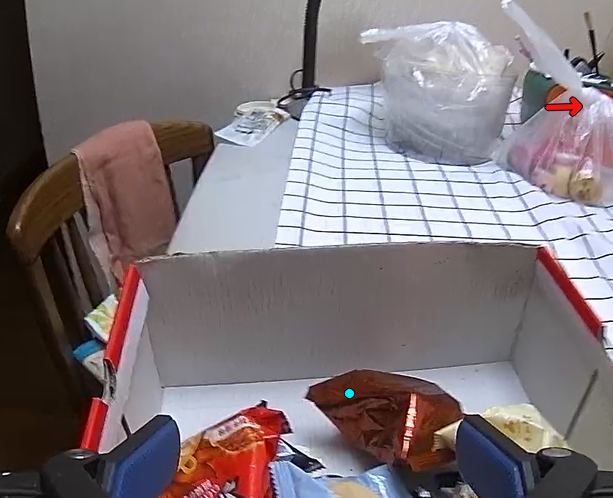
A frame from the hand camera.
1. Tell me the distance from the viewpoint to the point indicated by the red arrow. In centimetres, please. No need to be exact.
~65 centimeters
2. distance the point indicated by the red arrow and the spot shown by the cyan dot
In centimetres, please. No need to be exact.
~56 centimeters
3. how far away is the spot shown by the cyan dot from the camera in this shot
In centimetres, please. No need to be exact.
~32 centimeters
